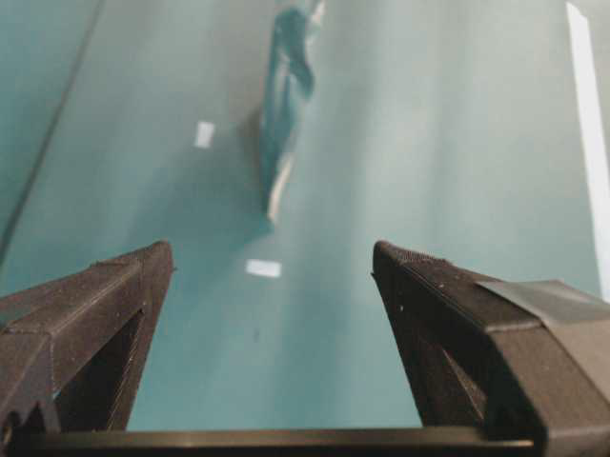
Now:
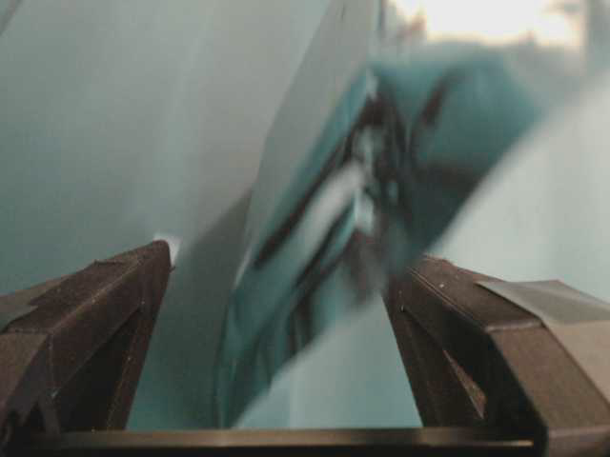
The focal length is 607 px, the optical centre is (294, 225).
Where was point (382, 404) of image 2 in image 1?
[329, 203]
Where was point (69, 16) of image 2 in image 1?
[154, 15]
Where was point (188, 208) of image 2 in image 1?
[227, 113]
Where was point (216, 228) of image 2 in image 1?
[242, 122]
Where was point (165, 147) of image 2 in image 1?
[213, 83]
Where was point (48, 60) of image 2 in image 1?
[147, 41]
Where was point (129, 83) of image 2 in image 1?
[190, 50]
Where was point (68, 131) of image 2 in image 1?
[163, 78]
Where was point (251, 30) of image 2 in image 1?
[254, 14]
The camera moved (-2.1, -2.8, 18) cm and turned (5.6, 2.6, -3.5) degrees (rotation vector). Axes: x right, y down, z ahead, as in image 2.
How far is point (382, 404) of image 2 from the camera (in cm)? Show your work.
In image 1: (329, 203)
Lens distortion: small
Corrected for the turn = (329, 203) rotated by (-5.6, -2.6, 3.5) degrees = (301, 264)
Parallax in y = 264 - 404 = -140 px
Pixels from centre = 264 - 225 = 39 px
Depth = (focal length * move down - pixels from centre * move ahead) / parallax = (607 * (-2.8) - 39 * 18) / (-140) = (-1699.6 - 702) / (-140) = -2401.6 / (-140) = 17.2 cm
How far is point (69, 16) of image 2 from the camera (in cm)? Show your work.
In image 1: (154, 15)
Lens distortion: small
Corrected for the turn = (154, 15) rotated by (-5.6, -2.6, 3.5) degrees = (140, 69)
Parallax in x = 140 - 69 = 71 px
Pixels from centre = 140 - 294 = -154 px
Depth = (focal length * move right - pixels from centre * move ahead) / parallax = (607 * (-2.1) - (-154) * 18) / 71 = (-1274.7 - (-2772)) / 71 = 1497.3 / 71 = 21.1 cm
